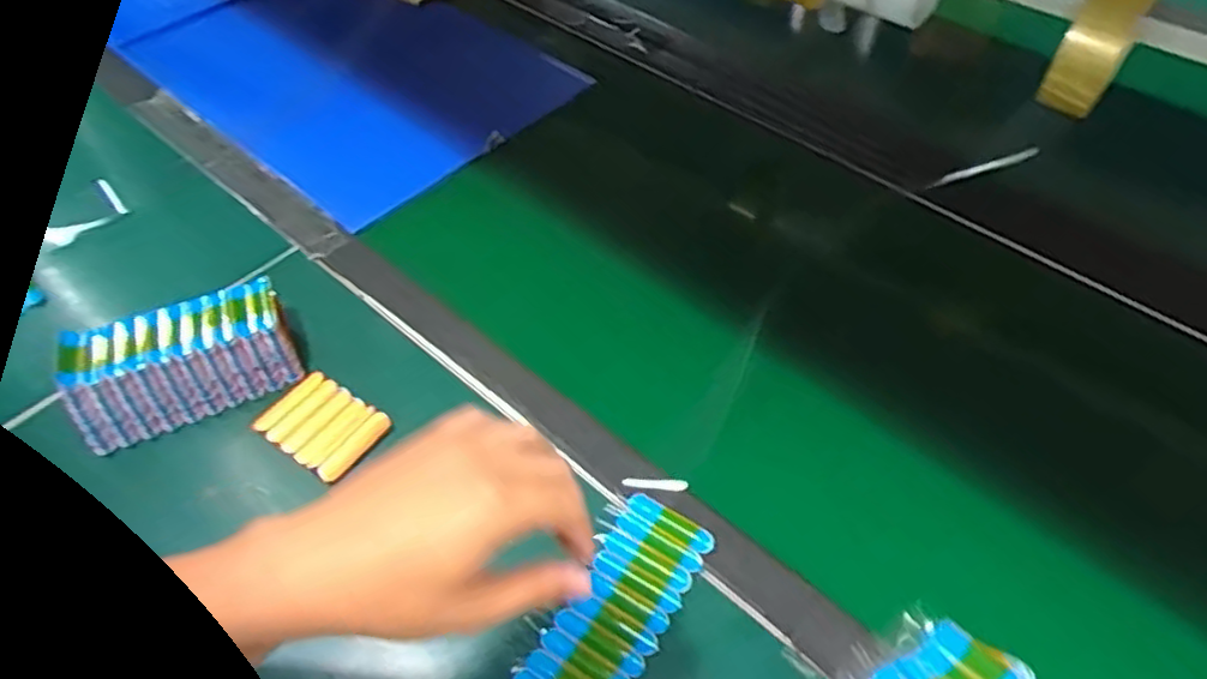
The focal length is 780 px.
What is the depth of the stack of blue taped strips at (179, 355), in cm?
59.4
